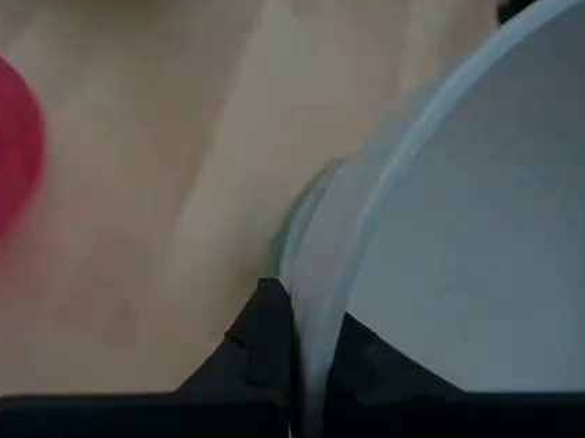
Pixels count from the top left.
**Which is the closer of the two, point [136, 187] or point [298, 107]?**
Point [136, 187].

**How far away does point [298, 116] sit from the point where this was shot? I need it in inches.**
Around 12.8 inches.

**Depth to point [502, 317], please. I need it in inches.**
Around 5.8 inches.

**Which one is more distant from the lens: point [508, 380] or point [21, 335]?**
Point [21, 335].

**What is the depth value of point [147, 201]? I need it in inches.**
Around 10.0 inches.

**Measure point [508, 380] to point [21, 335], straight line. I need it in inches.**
Around 8.2 inches.

